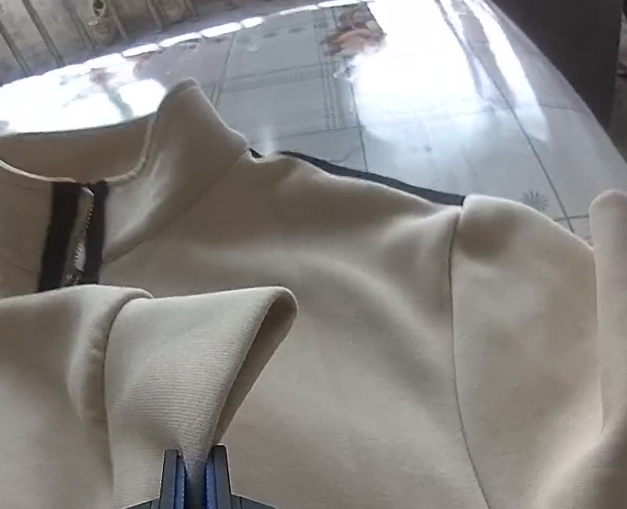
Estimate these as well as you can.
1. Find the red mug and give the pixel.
I don't see any red mug in this image.
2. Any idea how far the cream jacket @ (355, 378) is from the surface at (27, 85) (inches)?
20.4 in.
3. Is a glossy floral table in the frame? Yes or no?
Yes.
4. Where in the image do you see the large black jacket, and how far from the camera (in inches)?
I don't see the large black jacket anywhere in the frame.
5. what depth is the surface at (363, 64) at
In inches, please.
14.2 in.
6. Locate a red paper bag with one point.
The camera can't see the red paper bag from here.
